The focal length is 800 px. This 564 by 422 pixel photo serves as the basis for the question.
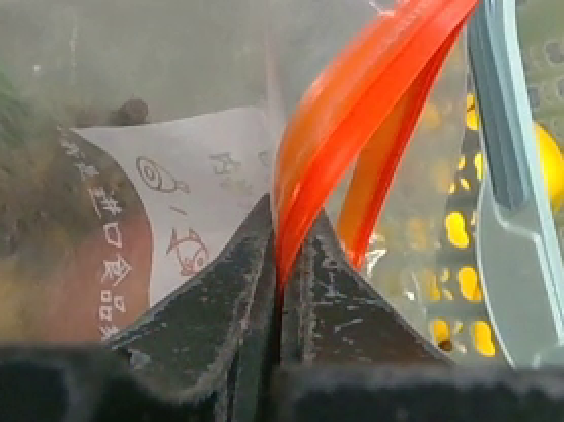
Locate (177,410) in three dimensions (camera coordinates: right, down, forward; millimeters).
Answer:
(-5, 10, 43)

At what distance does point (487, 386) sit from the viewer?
3.4cm

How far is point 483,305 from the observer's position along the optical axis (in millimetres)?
298

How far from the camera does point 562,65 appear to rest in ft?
1.47

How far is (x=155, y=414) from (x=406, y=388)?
0.049ft

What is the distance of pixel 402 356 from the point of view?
0.08 meters

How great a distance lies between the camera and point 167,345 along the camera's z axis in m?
0.09

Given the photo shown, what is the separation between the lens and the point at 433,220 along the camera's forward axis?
31.4 centimetres

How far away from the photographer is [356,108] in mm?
122

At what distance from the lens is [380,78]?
124 millimetres

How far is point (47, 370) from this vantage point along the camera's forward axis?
0.04 meters

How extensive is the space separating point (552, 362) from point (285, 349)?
21.5 cm

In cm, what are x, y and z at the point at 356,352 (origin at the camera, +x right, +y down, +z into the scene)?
(0.8, 1.4, 8.3)

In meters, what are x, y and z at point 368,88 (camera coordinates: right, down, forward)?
(0.014, -0.019, 0.123)
